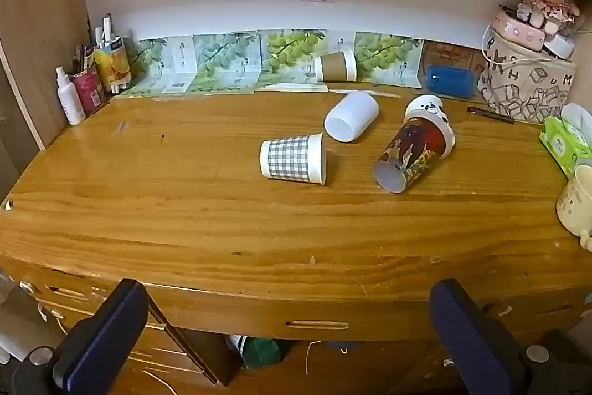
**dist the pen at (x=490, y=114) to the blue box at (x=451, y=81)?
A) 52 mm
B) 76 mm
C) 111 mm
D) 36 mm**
C

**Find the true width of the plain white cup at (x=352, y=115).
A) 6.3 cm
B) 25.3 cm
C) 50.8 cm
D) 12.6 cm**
A

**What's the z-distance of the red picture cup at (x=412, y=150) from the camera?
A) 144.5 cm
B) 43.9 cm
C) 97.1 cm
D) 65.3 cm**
B

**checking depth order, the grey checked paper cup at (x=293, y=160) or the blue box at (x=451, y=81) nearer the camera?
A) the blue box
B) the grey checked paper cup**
B

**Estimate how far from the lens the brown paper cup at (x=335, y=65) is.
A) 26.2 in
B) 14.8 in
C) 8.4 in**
A

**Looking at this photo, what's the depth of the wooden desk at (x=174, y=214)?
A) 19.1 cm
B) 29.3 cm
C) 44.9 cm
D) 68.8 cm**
C

